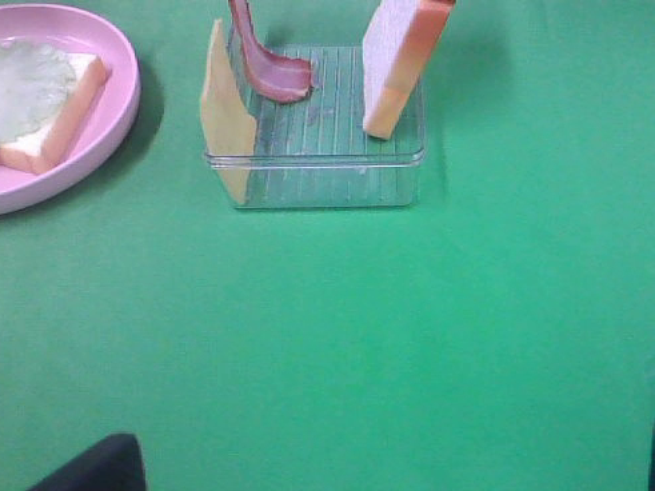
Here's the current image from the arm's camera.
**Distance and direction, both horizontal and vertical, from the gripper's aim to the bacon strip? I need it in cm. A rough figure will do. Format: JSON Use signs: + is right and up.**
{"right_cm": -7, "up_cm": 5}

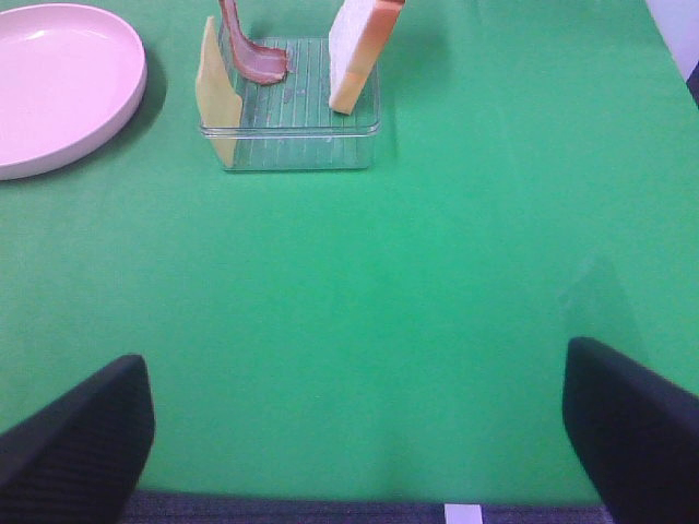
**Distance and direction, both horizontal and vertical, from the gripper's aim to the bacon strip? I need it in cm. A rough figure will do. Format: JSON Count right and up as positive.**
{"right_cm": -7, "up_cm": 4}

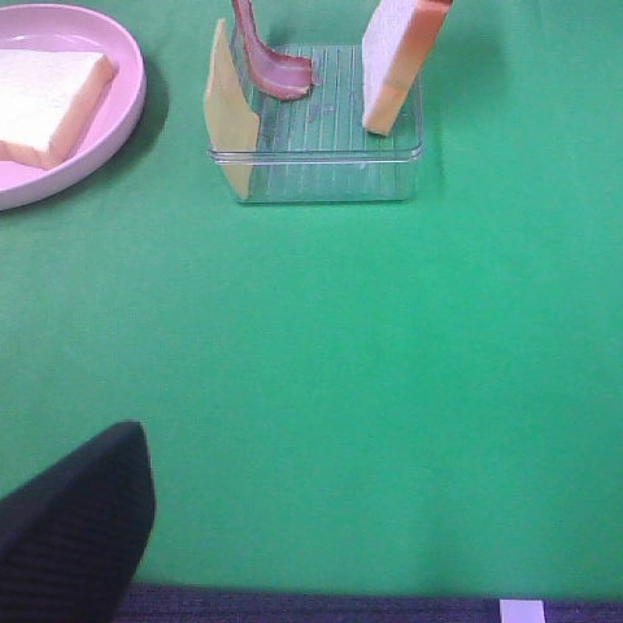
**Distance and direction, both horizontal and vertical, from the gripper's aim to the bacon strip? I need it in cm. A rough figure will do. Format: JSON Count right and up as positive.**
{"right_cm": -7, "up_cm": 4}

